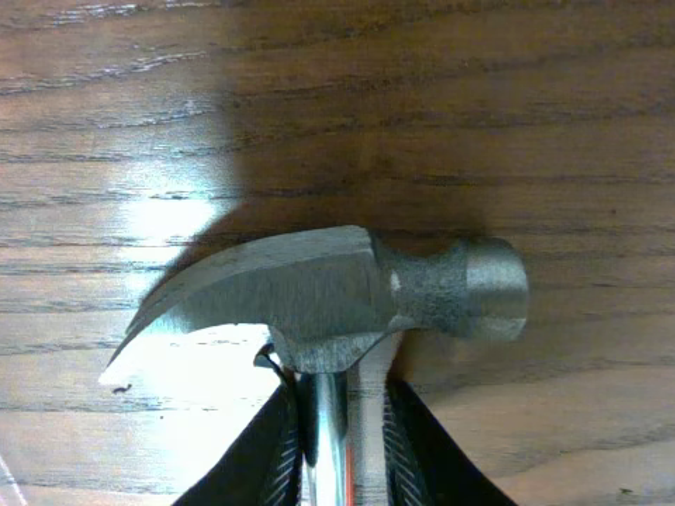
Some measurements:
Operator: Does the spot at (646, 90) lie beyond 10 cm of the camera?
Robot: no
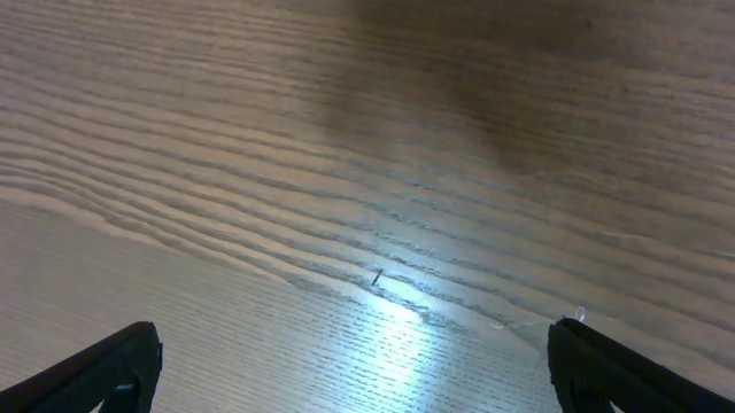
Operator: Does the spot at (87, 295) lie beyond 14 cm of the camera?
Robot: yes
